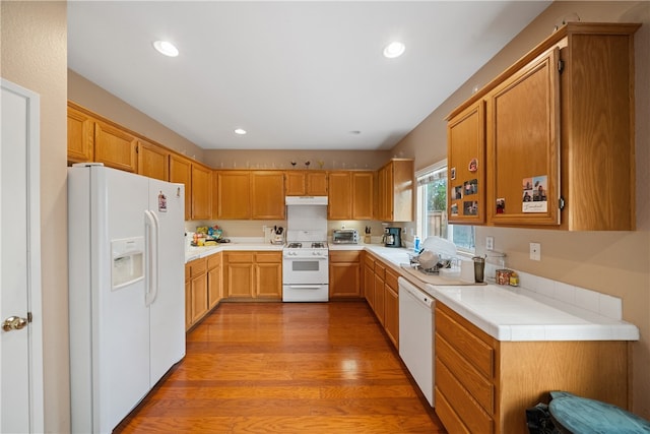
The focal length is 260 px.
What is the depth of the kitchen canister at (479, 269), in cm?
181.5
